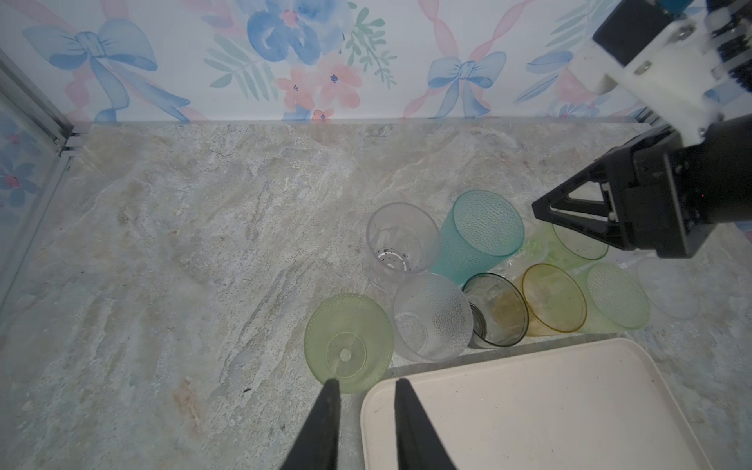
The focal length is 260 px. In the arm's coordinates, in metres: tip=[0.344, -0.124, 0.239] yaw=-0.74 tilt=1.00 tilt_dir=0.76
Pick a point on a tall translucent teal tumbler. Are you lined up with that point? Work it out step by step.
Tall translucent teal tumbler: pixel (481, 229)
Where the gripper would land if it went straight down: (346, 402)
Gap right in the picture ≈ 0.133 m
Gap up in the picture ≈ 0.145 m
Picture right, in the arm's axes = (cos(yaw), sin(yaw)) = (cos(-0.74), sin(-0.74)) = (0.738, -0.674)
Picture up, in the arm's axes = (-sin(yaw), cos(yaw)) = (0.674, 0.738)
Move = gap right · picture right + gap up · picture up = 0.133 · (0.738, -0.674) + 0.145 · (0.674, 0.738) = (0.196, 0.017) m
Target = tip + move = (0.344, -0.124) + (0.196, 0.017) = (0.540, -0.107) m
Distance to move = √(0.196² + 0.017²) = 0.197 m
Lined up (within 0.02 m)? 0.197 ≥ 0.02, so no
